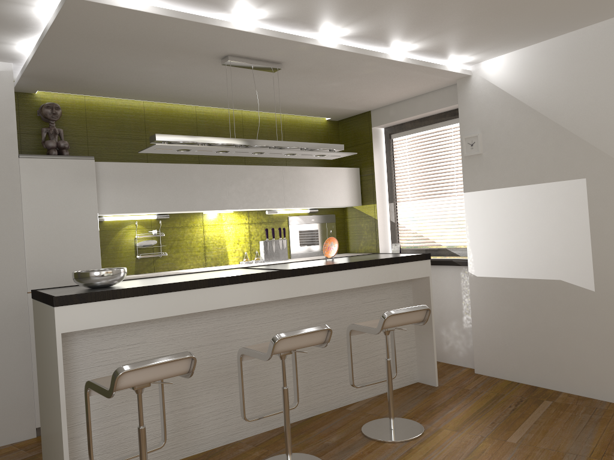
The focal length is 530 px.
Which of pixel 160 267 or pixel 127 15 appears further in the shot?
pixel 160 267

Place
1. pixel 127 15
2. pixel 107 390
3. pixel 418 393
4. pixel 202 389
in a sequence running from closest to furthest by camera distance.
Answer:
pixel 107 390
pixel 127 15
pixel 202 389
pixel 418 393

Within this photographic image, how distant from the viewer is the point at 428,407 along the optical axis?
13.2 feet

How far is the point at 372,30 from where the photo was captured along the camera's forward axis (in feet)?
12.1

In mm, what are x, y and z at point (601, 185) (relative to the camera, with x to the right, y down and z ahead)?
(2136, -319, 3854)

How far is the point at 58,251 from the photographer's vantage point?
13.2 feet

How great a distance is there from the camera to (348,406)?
4.15 m

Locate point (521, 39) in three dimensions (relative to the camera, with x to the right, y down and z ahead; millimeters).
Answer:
(1641, -1462, 4070)

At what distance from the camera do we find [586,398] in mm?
4006

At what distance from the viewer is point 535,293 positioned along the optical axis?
4312 mm

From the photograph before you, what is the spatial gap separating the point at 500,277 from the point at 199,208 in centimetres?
273

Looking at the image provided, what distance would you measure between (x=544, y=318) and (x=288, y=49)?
9.47ft

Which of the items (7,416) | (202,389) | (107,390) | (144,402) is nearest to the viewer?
(107,390)

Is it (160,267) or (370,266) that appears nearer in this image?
(370,266)

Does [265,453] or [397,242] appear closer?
[265,453]

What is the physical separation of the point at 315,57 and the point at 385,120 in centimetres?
195

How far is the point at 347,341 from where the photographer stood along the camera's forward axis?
3.67 meters

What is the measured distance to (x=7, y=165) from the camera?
385cm

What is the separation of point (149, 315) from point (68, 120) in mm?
2353

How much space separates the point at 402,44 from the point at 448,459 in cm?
290

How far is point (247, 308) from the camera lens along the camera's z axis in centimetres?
368

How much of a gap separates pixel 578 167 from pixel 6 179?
421 cm

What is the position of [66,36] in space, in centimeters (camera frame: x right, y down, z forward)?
(-147, -118, 324)
